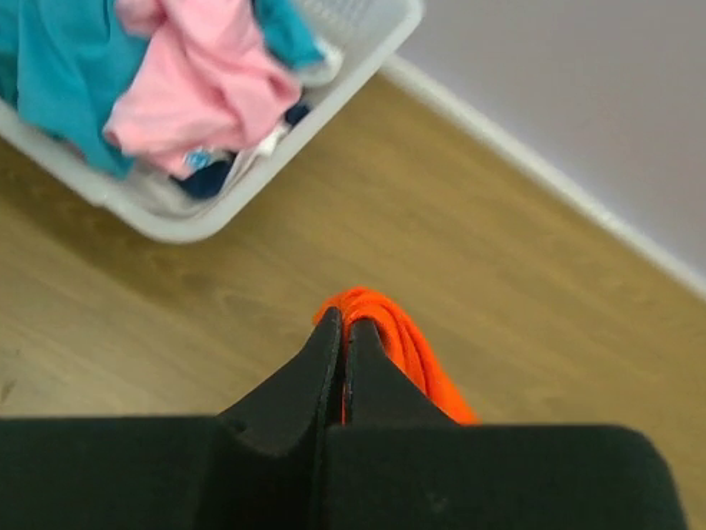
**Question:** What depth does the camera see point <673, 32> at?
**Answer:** 18.5 inches

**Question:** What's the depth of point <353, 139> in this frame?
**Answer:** 21.8 inches

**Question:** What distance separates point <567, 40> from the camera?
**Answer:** 20.4 inches

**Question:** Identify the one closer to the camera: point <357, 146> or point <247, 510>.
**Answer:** Point <247, 510>

